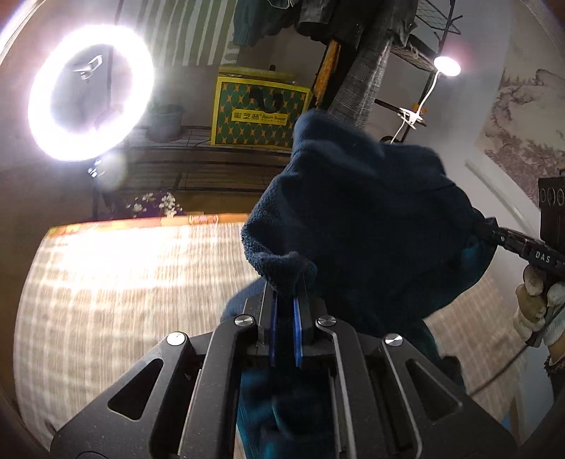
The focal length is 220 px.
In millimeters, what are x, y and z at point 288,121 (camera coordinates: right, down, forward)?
(19, -393, 770)

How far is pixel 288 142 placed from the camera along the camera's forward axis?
0.838 meters

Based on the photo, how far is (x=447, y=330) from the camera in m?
0.293

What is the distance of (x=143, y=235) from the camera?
0.318m

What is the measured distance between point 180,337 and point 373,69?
0.798 m

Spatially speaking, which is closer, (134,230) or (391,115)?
(134,230)

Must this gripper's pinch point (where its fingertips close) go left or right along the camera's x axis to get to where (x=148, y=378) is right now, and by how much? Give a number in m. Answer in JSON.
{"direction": "left", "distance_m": 0.043}

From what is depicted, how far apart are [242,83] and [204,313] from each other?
0.704m

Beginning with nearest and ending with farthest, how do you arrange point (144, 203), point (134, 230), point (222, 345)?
point (222, 345) < point (134, 230) < point (144, 203)

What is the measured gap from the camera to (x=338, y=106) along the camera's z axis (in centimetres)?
65.8

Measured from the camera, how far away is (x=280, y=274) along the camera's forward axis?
0.106 metres

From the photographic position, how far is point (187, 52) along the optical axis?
1.738 feet

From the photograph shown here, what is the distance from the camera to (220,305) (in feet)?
0.888

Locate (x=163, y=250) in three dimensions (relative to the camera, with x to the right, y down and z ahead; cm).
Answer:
(-19.2, 4.2, 30.9)

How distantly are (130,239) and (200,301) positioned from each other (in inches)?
6.80

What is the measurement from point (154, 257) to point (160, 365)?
291mm

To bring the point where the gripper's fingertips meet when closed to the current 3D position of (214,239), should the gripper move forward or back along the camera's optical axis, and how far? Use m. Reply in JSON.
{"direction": "forward", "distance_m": 0.218}

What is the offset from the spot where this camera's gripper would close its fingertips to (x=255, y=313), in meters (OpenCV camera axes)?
(-0.012, 0.003, -0.045)

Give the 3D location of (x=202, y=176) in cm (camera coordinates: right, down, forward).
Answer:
(-40.3, -23.6, 100.9)

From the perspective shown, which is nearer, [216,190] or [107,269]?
[107,269]

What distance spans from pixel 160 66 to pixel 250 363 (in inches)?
34.89

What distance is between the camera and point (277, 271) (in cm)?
10.6

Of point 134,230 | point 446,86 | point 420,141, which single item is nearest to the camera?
point 134,230

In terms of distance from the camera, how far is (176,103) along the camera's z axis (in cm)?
72.2

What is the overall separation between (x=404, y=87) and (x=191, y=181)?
1419mm

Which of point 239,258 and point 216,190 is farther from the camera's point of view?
point 216,190

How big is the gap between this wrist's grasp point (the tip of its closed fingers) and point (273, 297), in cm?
3.4
